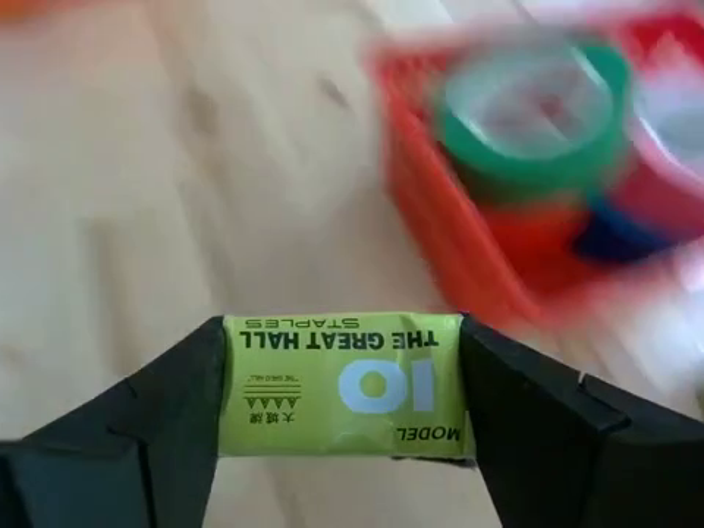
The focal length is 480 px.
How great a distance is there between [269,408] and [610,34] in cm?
22.2

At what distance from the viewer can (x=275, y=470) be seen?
15.3 centimetres

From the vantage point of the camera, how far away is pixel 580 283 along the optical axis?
20.4 cm

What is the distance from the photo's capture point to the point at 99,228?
0.597 ft

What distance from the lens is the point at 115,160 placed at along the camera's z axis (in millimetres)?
198

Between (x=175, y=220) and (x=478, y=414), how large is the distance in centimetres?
14.4

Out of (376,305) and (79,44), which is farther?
(79,44)

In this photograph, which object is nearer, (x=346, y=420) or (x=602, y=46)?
(x=346, y=420)

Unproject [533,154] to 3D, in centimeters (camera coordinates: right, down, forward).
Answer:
(5.6, -3.4, 15.4)

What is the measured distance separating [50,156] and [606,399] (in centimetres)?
21.8

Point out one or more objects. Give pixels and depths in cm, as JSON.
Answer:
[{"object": "green roll", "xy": [539, 103], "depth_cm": 16.0}]

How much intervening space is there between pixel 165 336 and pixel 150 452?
0.381 feet

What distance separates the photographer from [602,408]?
0.07 m

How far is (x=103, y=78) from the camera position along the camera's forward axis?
21.9 cm

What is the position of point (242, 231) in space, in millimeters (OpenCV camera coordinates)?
(-45, -14, 192)

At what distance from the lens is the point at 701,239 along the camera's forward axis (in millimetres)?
187

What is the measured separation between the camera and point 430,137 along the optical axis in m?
0.17
